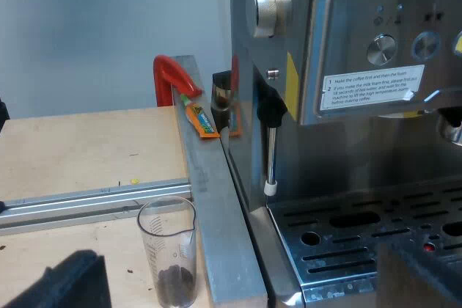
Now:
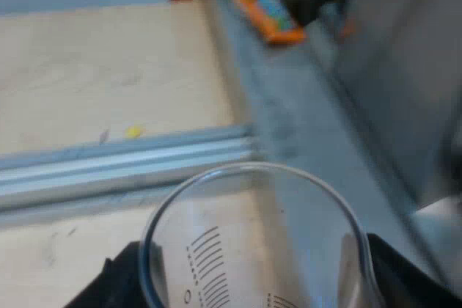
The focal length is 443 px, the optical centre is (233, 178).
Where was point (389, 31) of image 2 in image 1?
[241, 140]
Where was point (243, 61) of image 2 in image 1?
[188, 148]
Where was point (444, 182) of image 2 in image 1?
[257, 200]
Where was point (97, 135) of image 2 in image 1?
[115, 183]
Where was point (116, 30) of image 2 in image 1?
[125, 124]
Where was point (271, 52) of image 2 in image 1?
[203, 142]
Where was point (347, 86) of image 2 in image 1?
[234, 161]
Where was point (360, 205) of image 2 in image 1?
[226, 210]
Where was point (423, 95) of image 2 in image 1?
[247, 167]
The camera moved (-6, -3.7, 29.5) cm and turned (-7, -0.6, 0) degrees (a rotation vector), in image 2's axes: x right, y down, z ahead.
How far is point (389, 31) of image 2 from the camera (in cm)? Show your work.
In image 1: (241, 140)
Lens distortion: small
With the camera's turn undone = (241, 140) rotated by (7, 0.6, 0) degrees = (246, 85)
Parallax in x = 246 - 389 = -143 px
Pixels from centre = 246 - 233 = 13 px
Depth = (focal length * move right - pixels from centre * move ahead) / parallax = (443 * (-6) - 13 * 29.5) / (-143) = (-2658 - 383.5) / (-143) = -3041.5 / (-143) = 21.3 cm
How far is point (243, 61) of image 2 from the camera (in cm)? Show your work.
In image 1: (188, 148)
Lens distortion: small
With the camera's turn undone = (188, 148) rotated by (7, 0.6, 0) degrees = (192, 93)
Parallax in x = 192 - 243 = -51 px
Pixels from centre = 192 - 233 = -41 px
Depth = (focal length * move right - pixels from centre * move ahead) / parallax = (443 * (-6) - (-41) * 29.5) / (-51) = (-2658 - (-1209.5)) / (-51) = -1448.5 / (-51) = 28.4 cm
